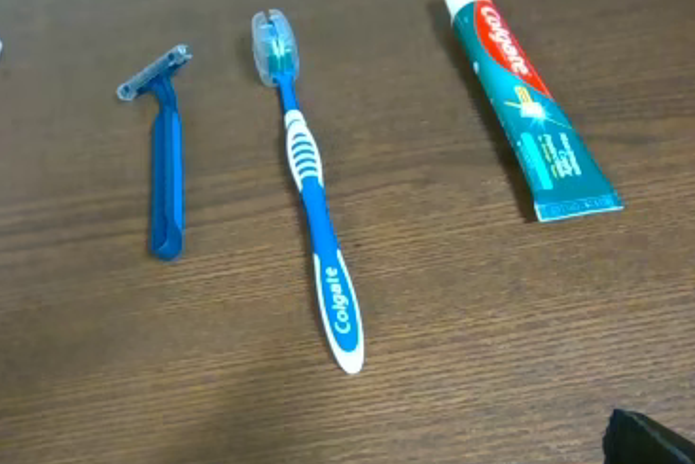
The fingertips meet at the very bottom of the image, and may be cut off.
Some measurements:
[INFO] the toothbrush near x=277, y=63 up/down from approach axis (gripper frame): 0.017 m up
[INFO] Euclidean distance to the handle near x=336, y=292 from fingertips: 0.138 m
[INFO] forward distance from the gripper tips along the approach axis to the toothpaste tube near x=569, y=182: 0.158 m
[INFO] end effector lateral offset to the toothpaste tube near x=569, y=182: 0.115 m to the right
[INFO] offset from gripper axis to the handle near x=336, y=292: 0.021 m to the right, 0.048 m down
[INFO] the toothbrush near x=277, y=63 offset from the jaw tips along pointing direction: 0.239 m
